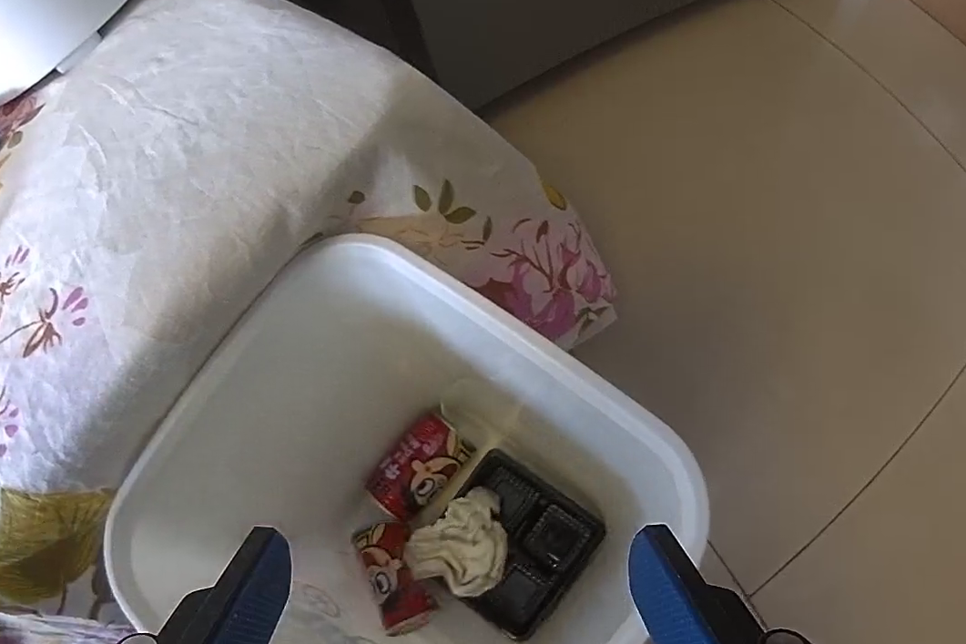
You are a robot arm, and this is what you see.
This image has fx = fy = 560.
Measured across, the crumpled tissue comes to 7.4 centimetres.
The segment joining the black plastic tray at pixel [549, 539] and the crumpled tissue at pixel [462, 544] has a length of 6.7 centimetres.
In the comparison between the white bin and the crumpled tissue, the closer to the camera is the white bin.
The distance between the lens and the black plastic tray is 42.0 centimetres.
